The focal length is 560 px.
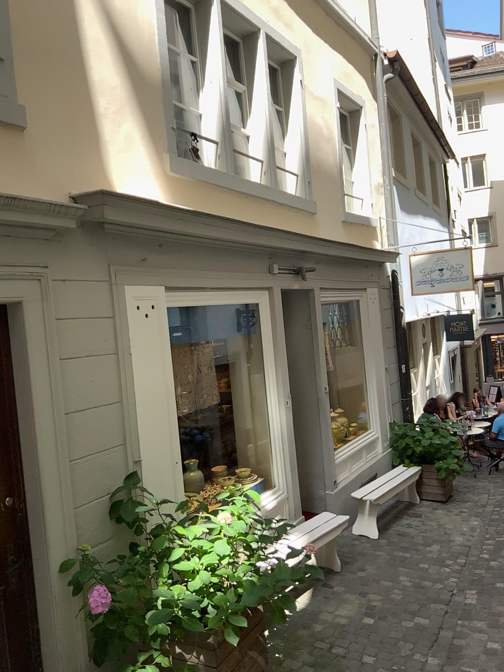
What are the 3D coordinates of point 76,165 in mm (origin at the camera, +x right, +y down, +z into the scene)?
(-1048, -999, 3316)

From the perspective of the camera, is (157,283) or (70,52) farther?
(157,283)

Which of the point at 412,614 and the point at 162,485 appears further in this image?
the point at 412,614

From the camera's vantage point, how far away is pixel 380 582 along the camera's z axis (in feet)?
15.5

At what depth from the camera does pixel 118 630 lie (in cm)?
292

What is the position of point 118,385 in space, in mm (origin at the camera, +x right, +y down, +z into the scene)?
(-855, 329, 3549)

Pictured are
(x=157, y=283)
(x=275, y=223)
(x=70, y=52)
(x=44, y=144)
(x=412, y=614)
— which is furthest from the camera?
(x=275, y=223)

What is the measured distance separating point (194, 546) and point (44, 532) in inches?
32.2

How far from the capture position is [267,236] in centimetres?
476

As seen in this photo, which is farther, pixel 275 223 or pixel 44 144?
pixel 275 223

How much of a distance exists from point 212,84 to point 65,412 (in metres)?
3.05

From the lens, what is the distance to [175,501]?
11.7 ft

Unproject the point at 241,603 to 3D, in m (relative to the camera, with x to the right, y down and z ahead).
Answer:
(-0.06, 1.37, 2.85)

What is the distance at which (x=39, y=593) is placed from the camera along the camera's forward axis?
3.02 meters

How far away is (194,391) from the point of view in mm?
4977

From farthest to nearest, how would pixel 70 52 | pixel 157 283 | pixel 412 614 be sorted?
pixel 412 614 → pixel 157 283 → pixel 70 52

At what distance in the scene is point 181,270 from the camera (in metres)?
4.15

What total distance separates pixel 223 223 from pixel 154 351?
1151mm

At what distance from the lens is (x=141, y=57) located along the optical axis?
3865 mm

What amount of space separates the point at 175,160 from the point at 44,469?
2461mm

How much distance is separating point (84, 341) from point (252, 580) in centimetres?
163

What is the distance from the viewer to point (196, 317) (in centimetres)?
450

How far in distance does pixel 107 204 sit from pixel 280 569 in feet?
7.52
